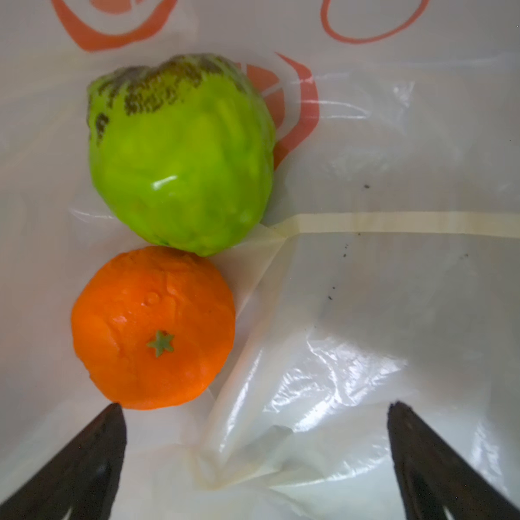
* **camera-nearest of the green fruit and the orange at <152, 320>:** The green fruit
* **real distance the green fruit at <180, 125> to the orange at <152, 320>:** 7 cm
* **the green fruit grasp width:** 7 cm
